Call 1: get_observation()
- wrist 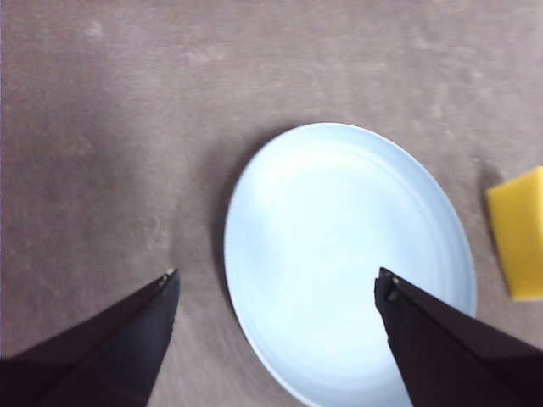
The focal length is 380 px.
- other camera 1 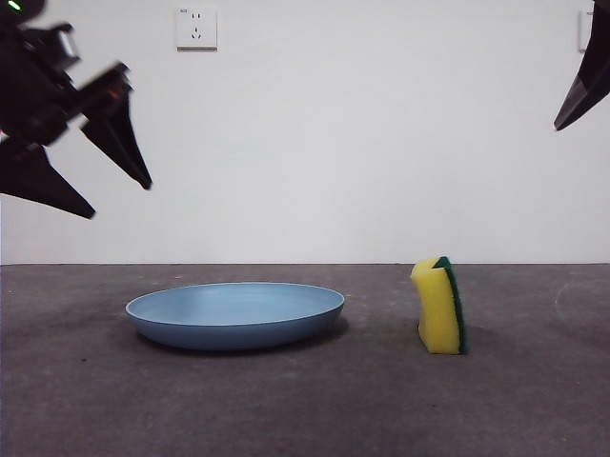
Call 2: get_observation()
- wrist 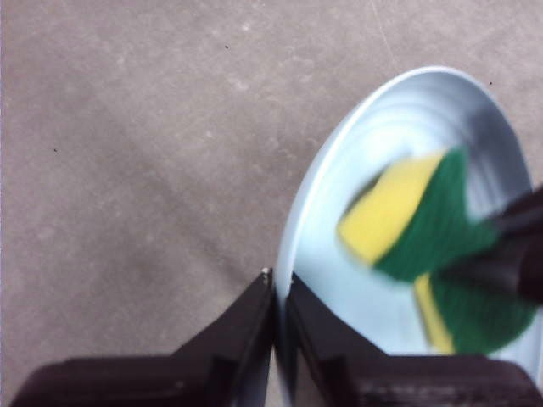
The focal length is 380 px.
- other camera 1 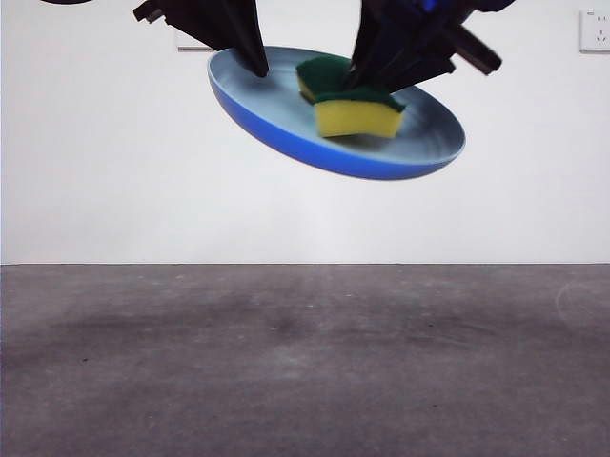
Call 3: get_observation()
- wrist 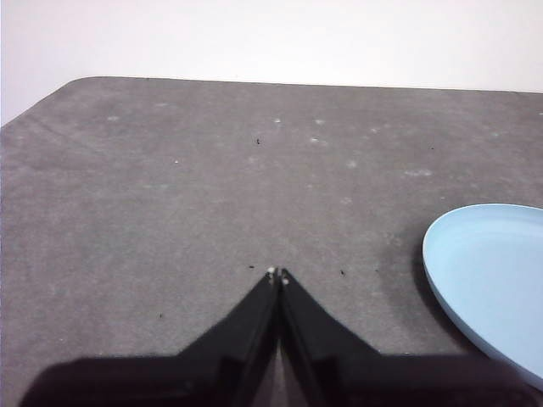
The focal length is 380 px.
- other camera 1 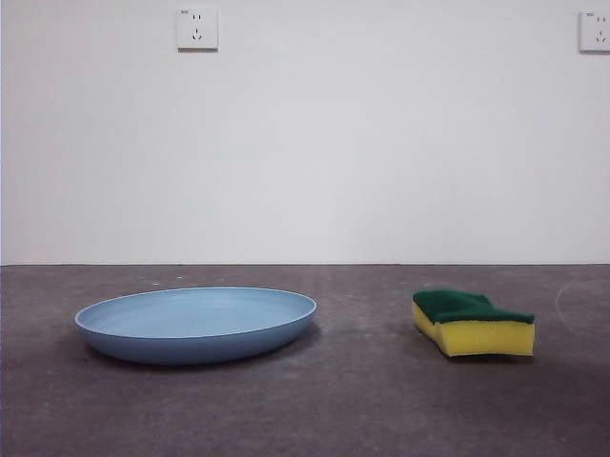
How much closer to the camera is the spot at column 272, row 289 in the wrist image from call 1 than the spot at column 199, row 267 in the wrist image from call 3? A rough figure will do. 42 mm
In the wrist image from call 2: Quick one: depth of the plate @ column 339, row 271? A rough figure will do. about 161 mm
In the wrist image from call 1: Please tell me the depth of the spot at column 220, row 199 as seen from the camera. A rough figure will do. about 273 mm
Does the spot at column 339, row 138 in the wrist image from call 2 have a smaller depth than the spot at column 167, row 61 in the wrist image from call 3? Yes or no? yes
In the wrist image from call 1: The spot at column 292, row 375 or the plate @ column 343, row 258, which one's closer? the spot at column 292, row 375
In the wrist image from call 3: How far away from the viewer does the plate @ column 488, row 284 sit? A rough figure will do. about 305 mm
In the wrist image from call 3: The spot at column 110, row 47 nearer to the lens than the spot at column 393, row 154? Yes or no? no
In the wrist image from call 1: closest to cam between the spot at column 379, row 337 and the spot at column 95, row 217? the spot at column 95, row 217
